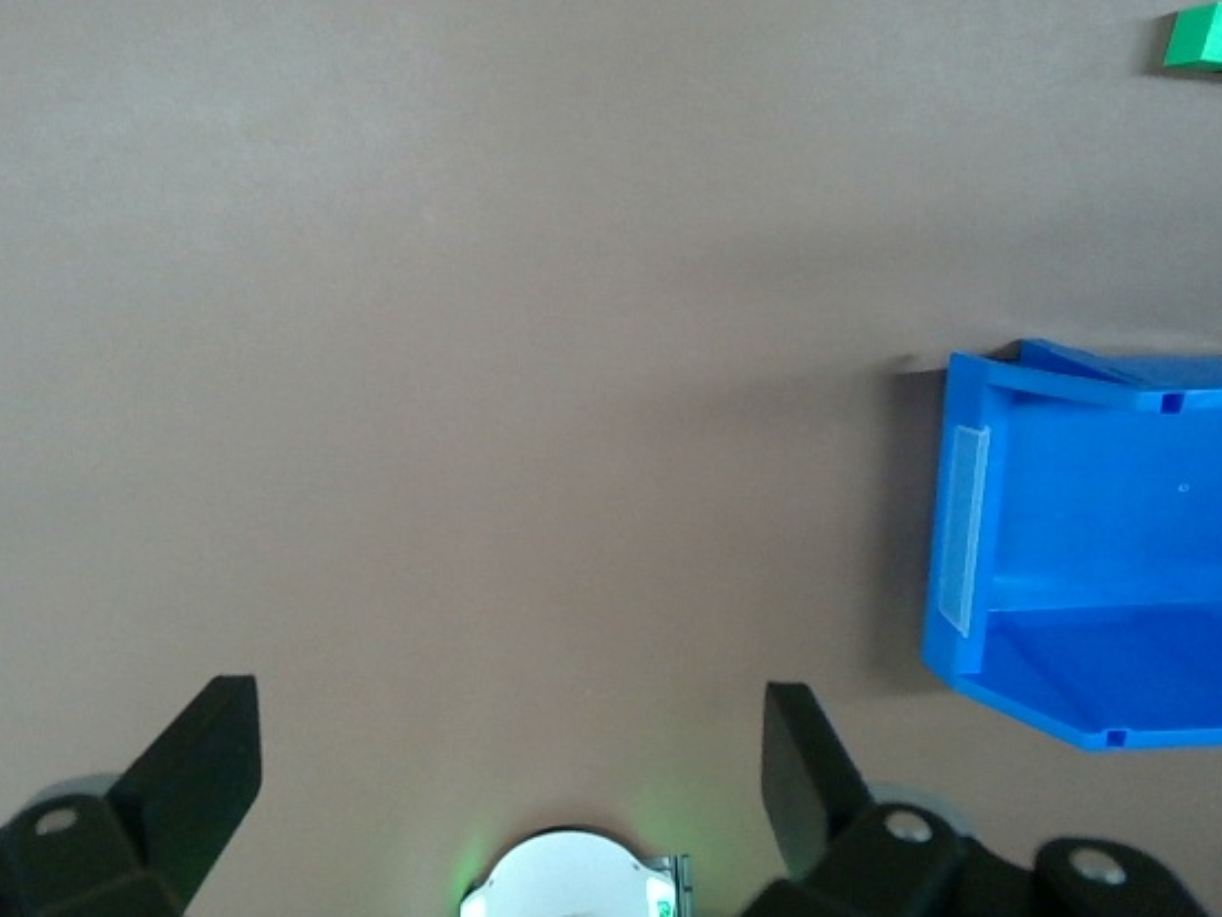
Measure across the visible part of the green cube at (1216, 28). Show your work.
Physical size: about 3.9 cm
Opposite edges: (1216, 3), (1216, 69)
Size in the image = 69 - 3 = 66 px
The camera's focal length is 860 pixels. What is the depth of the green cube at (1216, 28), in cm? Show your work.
Distance from the camera = focal length * physical size / size in the image = 860 * 3.9 / 66 = 50.8 cm
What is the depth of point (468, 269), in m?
0.593
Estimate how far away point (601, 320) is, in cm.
60.4
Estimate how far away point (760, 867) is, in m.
0.728
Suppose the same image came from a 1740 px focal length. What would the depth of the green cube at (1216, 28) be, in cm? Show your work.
Distance from the camera = focal length * physical size / size in the image = 1740 * 3.9 / 66 = 102.8 cm
